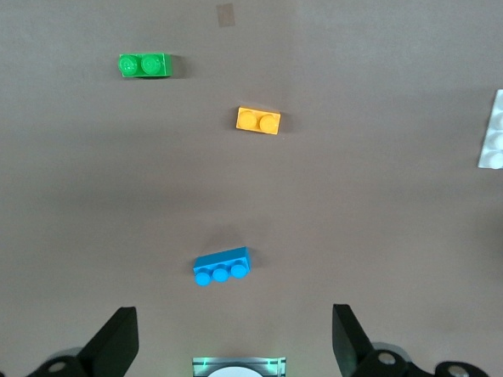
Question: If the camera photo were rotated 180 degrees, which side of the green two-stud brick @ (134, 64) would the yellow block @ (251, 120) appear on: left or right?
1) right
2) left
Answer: 2

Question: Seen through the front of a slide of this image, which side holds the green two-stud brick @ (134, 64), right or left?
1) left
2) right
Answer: 1

